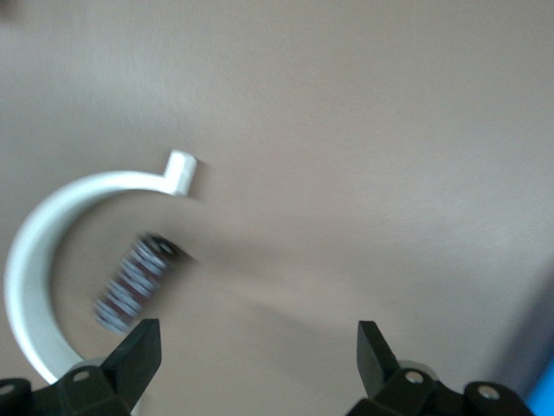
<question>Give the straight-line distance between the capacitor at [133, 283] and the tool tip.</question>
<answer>About 9.4 centimetres from the capacitor at [133, 283].</answer>
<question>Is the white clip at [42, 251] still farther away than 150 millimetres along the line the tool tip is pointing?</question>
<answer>no</answer>
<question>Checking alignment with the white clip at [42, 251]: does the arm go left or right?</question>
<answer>For the white clip at [42, 251], it's left.</answer>
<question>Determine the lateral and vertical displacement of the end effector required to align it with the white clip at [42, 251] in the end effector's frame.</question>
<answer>Move 15.5 centimetres to the left and 2.8 centimetres up.</answer>
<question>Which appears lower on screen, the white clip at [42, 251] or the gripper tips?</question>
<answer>The gripper tips are lower in the image.</answer>
